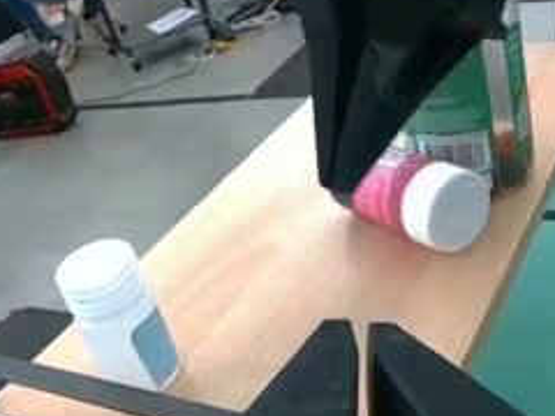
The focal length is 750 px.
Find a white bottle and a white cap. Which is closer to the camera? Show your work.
White bottle: pixel (98, 273), depth ≈ 28.2 cm
White cap: pixel (449, 195), depth ≈ 31.9 cm
Depths: 28.2 < 31.9
Closer: white bottle
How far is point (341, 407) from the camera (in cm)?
7.7
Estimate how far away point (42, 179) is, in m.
3.241
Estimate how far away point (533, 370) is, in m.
0.467
